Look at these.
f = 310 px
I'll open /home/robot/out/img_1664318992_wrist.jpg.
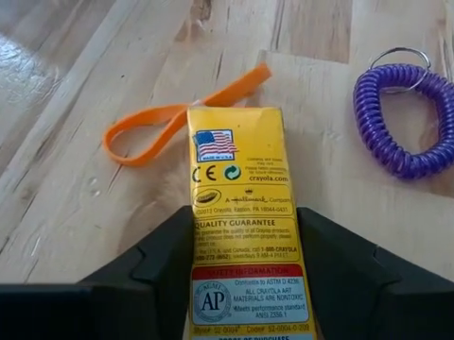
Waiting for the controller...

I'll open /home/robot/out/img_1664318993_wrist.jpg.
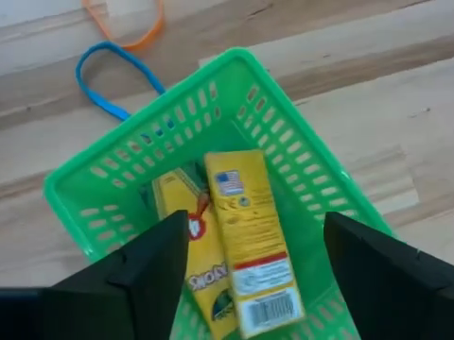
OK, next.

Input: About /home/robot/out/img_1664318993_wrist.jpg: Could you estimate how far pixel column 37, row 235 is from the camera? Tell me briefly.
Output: 0.183 m or so.
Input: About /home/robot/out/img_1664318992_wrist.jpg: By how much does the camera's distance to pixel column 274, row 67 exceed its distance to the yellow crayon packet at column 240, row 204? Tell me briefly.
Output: 0.050 m behind.
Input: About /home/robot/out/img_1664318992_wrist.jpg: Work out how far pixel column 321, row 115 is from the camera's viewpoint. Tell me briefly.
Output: It's 0.141 m away.
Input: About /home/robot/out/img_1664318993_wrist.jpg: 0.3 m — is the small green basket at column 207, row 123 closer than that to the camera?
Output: yes
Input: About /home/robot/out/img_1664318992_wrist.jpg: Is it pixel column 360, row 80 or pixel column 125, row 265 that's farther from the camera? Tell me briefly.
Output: Probably pixel column 360, row 80.
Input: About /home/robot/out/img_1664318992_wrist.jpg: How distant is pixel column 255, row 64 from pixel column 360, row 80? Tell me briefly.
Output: 0.049 m
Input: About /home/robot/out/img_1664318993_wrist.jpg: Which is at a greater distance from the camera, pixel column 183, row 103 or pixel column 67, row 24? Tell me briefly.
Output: pixel column 67, row 24
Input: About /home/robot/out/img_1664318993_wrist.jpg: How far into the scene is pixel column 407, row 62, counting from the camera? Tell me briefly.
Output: Somewhere near 0.210 m.
